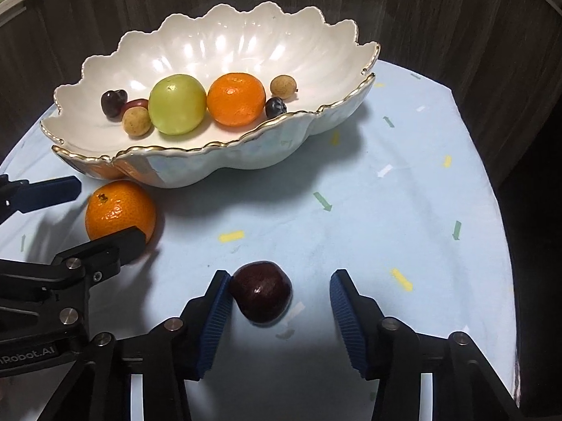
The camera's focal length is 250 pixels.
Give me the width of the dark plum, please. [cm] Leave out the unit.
2.7
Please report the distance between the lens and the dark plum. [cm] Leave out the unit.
10.6
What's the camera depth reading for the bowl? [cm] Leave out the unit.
12.2
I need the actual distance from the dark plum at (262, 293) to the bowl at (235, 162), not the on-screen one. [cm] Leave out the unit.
6.4
